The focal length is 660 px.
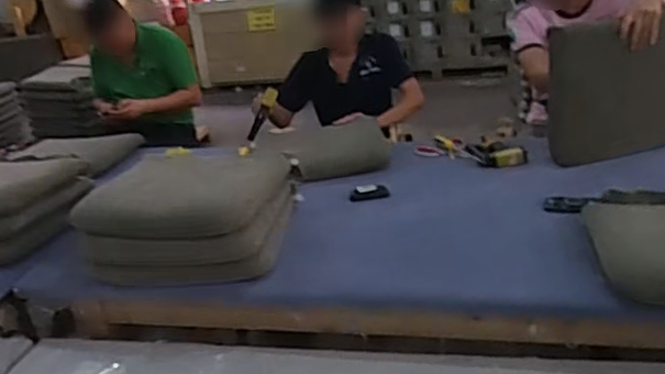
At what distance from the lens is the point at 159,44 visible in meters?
2.719

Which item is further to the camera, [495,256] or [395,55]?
[395,55]

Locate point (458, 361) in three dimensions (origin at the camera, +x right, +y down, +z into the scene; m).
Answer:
(0.255, 0.353, 1.344)

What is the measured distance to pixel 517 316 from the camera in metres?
1.377

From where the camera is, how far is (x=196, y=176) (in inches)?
60.03

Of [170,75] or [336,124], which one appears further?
[170,75]

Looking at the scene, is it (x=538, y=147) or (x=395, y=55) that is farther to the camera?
(x=395, y=55)

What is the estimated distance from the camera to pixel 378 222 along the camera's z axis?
1.747 metres

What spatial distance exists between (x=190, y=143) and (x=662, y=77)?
66.50 inches

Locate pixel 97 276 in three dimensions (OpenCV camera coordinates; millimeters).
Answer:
(-571, 218, 1566)

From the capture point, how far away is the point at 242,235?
1459 mm

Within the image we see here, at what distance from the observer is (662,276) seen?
1.260 meters

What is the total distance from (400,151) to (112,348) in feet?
3.625

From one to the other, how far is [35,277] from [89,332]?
20.0cm

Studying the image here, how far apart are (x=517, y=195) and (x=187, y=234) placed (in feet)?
2.887

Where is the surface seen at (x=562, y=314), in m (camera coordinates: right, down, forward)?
(0.459, 0.254, 1.338)

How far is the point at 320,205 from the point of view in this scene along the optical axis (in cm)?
183.6

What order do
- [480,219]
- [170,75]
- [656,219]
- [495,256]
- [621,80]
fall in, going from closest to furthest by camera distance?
1. [656,219]
2. [495,256]
3. [480,219]
4. [621,80]
5. [170,75]

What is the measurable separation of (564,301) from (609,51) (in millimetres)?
826

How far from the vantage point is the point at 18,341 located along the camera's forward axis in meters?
1.585

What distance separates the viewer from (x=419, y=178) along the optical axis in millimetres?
1917

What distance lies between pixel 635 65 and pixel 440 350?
1.003 metres

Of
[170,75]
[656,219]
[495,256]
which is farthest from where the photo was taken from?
[170,75]
